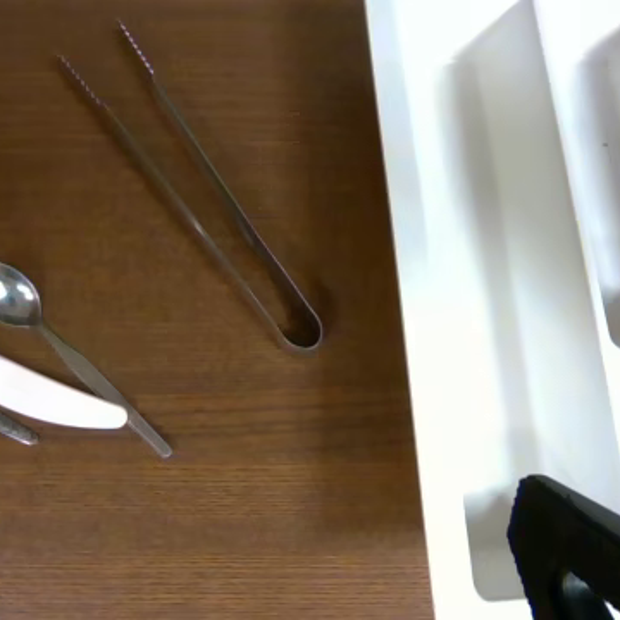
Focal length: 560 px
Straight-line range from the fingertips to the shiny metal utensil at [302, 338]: 21cm.
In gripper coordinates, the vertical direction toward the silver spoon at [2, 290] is down.
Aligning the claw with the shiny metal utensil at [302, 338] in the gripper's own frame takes 3cm right and 7cm down.
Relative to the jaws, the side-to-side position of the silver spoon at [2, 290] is 13cm left.
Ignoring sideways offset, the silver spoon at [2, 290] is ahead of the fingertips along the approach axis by 19cm.
